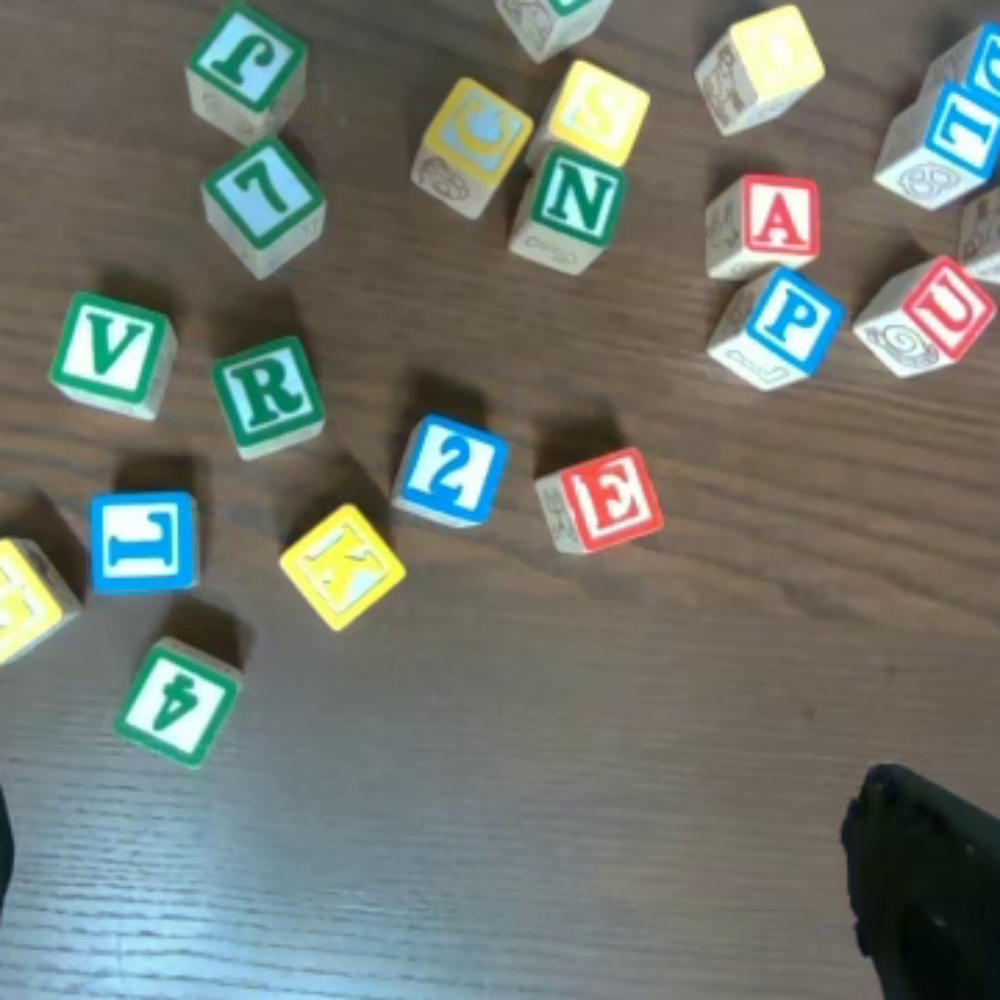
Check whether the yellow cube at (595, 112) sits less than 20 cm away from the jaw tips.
No.
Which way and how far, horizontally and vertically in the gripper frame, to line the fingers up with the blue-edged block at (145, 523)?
8.4 cm to the left / 5.7 cm down.
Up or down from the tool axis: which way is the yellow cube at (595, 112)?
Up.
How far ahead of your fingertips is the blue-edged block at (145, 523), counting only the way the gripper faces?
Approx. 17.6 cm.
